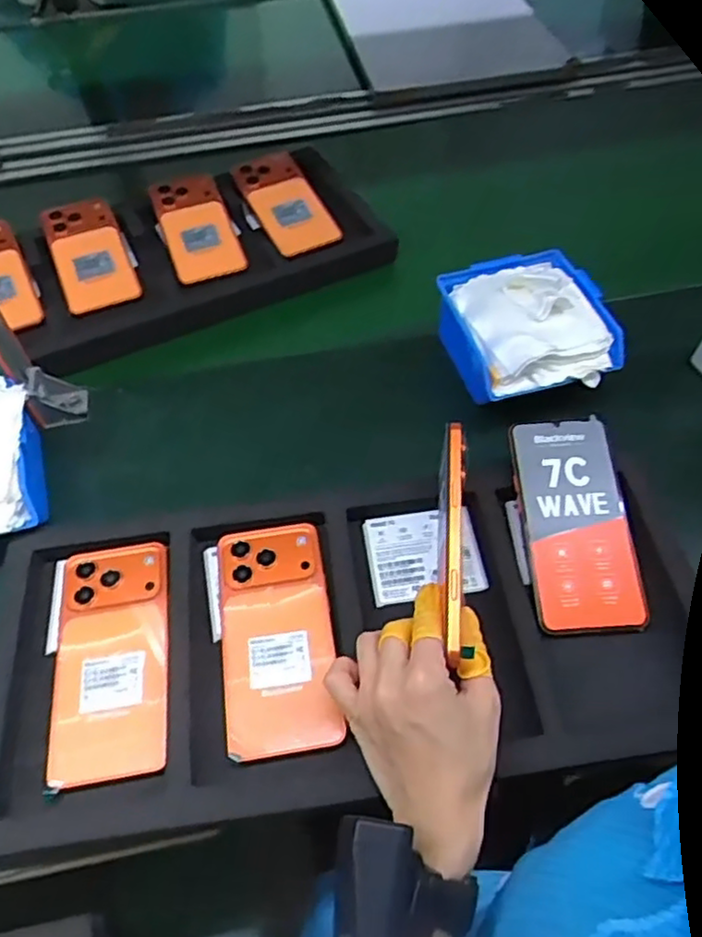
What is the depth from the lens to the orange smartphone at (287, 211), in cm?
78.6
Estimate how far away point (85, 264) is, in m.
0.743
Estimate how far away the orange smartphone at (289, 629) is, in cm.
47.5
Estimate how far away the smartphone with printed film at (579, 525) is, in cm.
49.4
